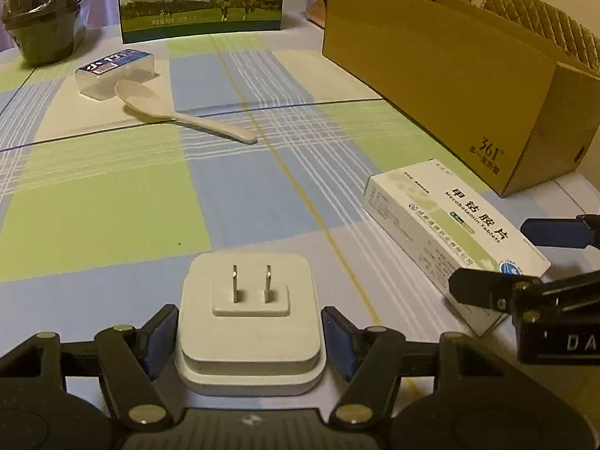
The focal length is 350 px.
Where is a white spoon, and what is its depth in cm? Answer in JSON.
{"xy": [182, 113], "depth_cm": 31.5}
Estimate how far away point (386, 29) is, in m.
0.327
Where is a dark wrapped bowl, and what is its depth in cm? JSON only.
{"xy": [43, 14], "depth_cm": 37.4}
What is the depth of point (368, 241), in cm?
21.5
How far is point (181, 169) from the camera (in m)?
0.264
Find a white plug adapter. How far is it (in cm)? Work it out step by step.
Location: (251, 329)
Edge pixels: (178, 322), (321, 325)
Apparent span = √((321 - 178)² + (325 - 322)²) = 143 px
Physical span ≈ 5.6 cm
Depth = focal length · physical span / apparent span = 350 · 5.6 / 143 = 13.7 cm
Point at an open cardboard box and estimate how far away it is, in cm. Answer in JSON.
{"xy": [471, 83], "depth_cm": 24.8}
